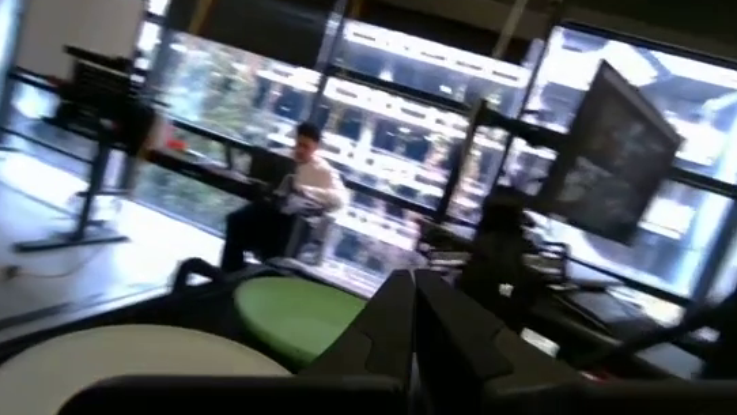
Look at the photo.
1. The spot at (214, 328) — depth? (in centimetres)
about 56.8 centimetres
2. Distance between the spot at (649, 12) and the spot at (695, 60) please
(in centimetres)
about 38.0 centimetres
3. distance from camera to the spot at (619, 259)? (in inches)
about 105.7 inches
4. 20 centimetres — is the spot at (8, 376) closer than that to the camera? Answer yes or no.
no
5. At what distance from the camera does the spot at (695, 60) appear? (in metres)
about 2.457 metres
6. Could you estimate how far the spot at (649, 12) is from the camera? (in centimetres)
about 242.5 centimetres
